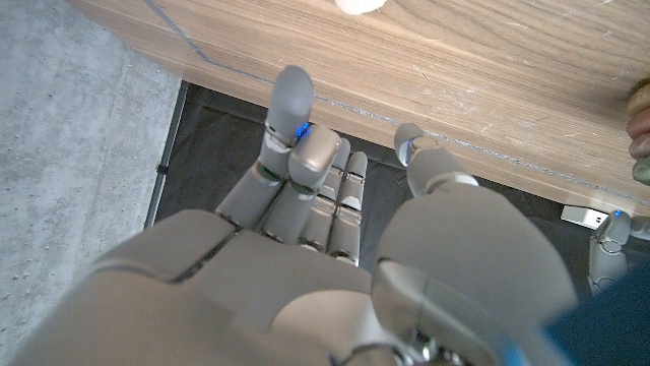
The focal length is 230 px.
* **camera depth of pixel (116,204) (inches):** 24.2
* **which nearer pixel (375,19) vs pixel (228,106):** pixel (375,19)
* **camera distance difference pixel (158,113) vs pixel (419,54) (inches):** 17.1
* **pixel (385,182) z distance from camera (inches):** 28.5
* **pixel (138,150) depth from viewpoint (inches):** 25.1
